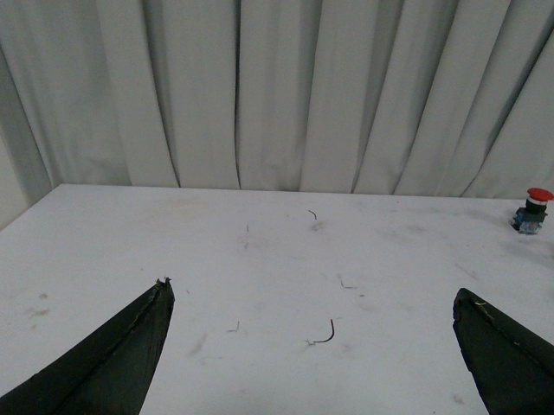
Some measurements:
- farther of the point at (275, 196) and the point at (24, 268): the point at (275, 196)
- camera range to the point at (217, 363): 14.5 inches
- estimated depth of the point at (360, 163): 26.4 inches
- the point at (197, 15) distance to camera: 19.9 inches
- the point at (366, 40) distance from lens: 20.6 inches
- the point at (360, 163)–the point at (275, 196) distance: 7.0 inches
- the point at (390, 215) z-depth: 25.4 inches
